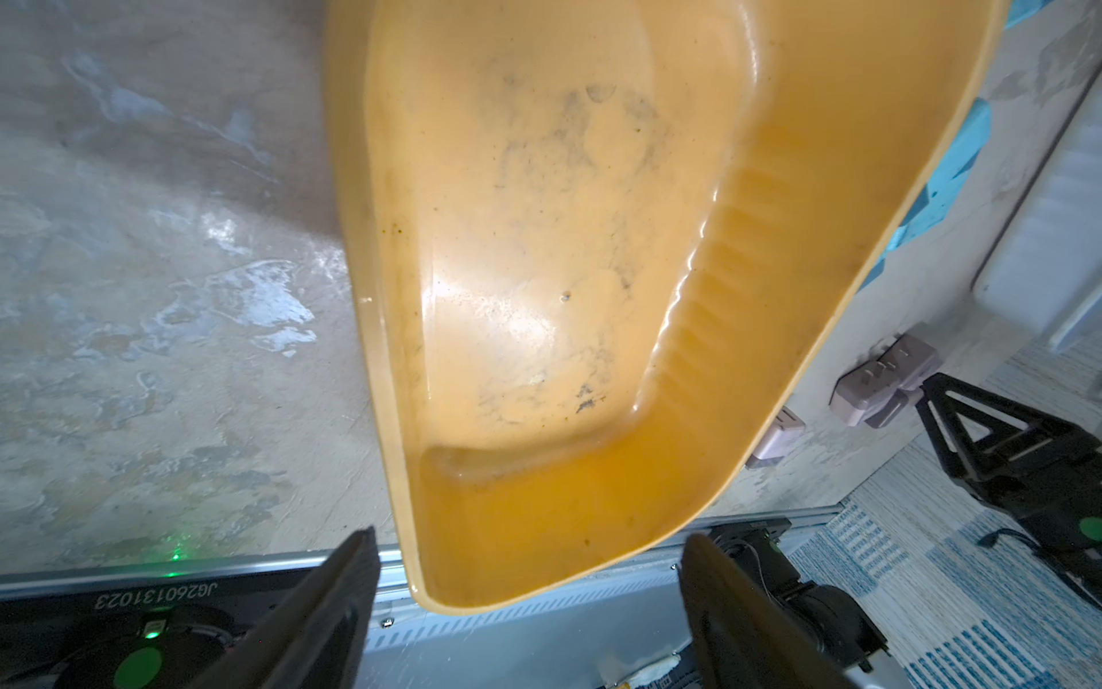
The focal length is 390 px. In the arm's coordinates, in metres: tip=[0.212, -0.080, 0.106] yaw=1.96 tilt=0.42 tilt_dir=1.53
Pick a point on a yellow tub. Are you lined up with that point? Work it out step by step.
Yellow tub: pixel (629, 182)
Where the gripper would land: (457, 337)
Gap right in the picture ~ 0.075 m
Gap up in the picture ~ 0.053 m
Picture right, in the arm's axes = (cos(yaw), sin(yaw)) = (cos(1.96), sin(1.96)) = (-0.379, 0.925)
Picture up, in the arm's axes = (-sin(yaw), cos(yaw)) = (-0.925, -0.379)
Move = gap right * picture right + gap up * picture up = 0.075 * (-0.379, 0.925) + 0.053 * (-0.925, -0.379) = (-0.077, 0.049) m
New position = tip + move = (0.212, -0.080) + (-0.077, 0.049) = (0.135, -0.031) m
Length of the move = sqrt((-0.077)**2 + 0.049**2) = 0.091 m
Lined up (within 0.02 m)? 0.091 >= 0.02, so no
